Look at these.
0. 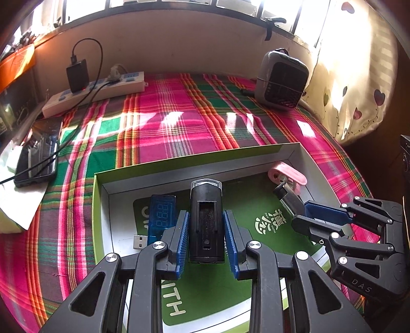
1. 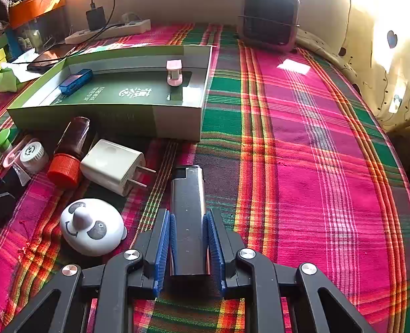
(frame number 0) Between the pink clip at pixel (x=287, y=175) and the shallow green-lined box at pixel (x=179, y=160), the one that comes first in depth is the shallow green-lined box.
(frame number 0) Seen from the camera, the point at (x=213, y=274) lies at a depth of 11.3 cm.
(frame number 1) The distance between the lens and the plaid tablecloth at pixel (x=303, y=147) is 17.8 cm.
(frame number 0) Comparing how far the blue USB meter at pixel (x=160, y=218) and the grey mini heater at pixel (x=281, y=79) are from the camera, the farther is the grey mini heater.
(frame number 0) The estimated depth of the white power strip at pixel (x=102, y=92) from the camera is 23.8 cm.
